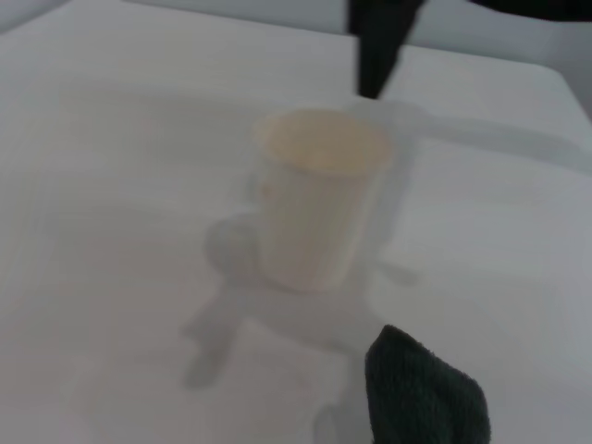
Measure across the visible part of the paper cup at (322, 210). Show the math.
Actual size ~ 10.2 cm
Endpoints: (320, 290), (326, 109)
Size in pixels = sqrt((326 - 320)**2 + (290 - 109)**2) = 181 px
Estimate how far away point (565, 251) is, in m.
0.379
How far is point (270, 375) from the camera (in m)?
0.264
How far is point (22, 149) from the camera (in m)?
0.397
